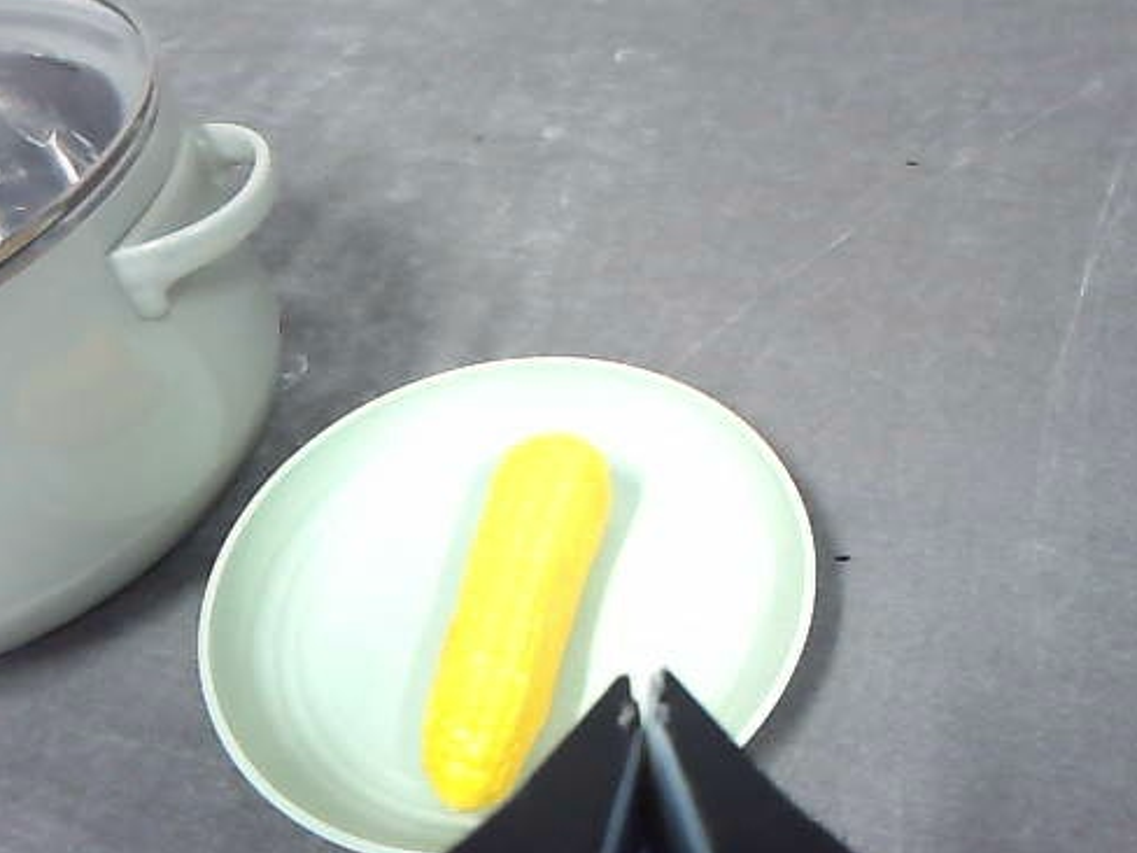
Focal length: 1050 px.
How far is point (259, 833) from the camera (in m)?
0.319
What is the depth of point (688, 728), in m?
0.111
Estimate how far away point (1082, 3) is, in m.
0.603
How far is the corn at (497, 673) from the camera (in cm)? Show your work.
True size ≈ 12.8 cm
Edge pixels: (458, 808), (567, 435)
Size in the image = sqrt((567 - 458)^2 + (808 - 435)^2) = 389 px
Depth = focal length * true size / size in the image = 1050 * 12.8 / 389 = 34.6 cm
